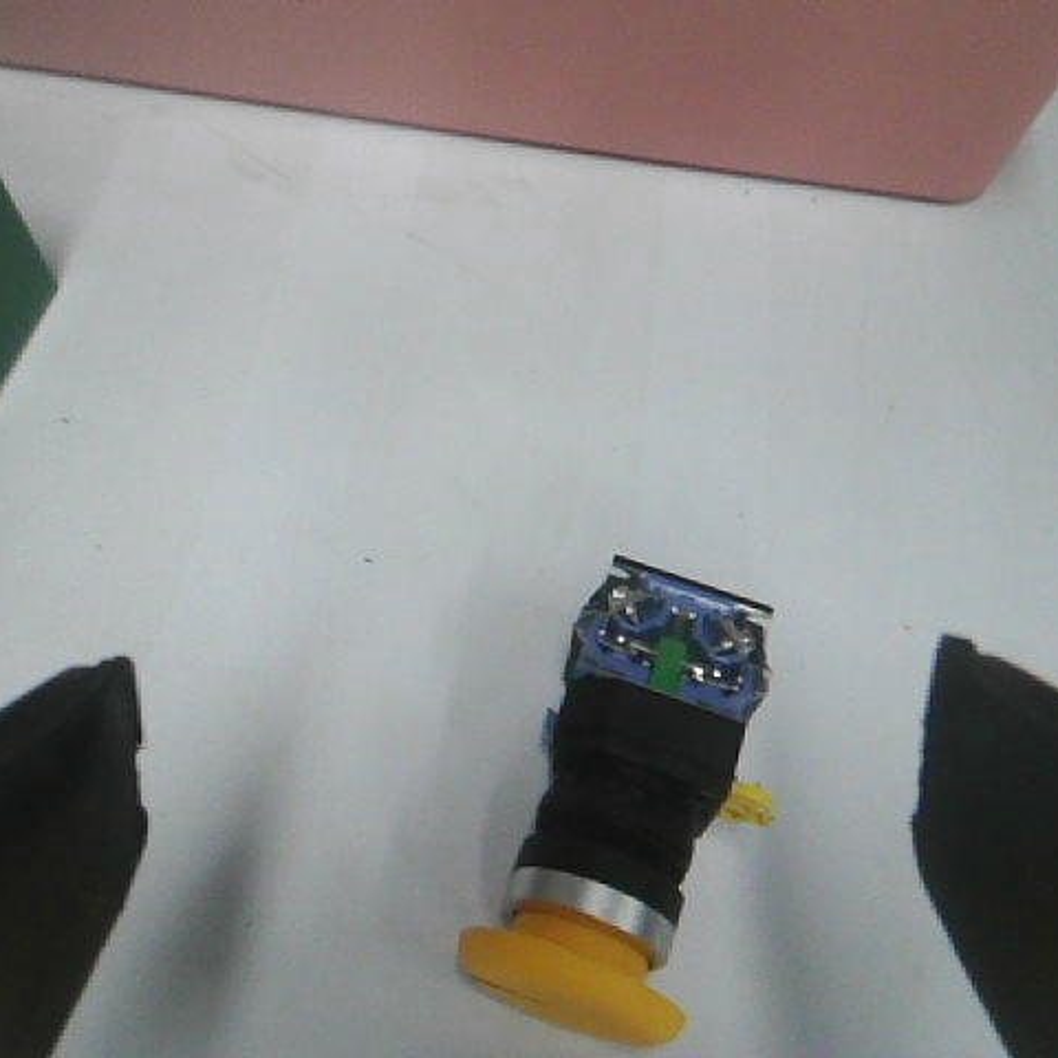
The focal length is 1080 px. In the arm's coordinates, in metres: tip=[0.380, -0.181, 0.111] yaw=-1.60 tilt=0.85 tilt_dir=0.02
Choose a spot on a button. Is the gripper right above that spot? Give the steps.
Button: at (638, 827)
Where the gripper would land: (527, 889)
Gap right in the picture ≈ 0.019 m
Gap up in the picture ≈ 0.010 m
Picture right, in the arm's axes = (cos(yaw), sin(yaw)) = (cos(-1.60), sin(-1.60)) = (-0.029, -1.000)
Picture up, in the arm's axes = (-sin(yaw), cos(yaw)) = (1.000, -0.029)
Move = gap right × picture right + gap up × picture up = 0.019 × (-0.029, -1.000) + 0.010 × (1.000, -0.029) = (0.009, -0.019) m
Goal = tip + move = (0.380, -0.181) + (0.009, -0.019) = (0.389, -0.200) m
Distance to move = √(0.009² + (-0.019)²) = 0.021 m
Lined up (within 0.02 m)? 0.021 ≥ 0.02, so no
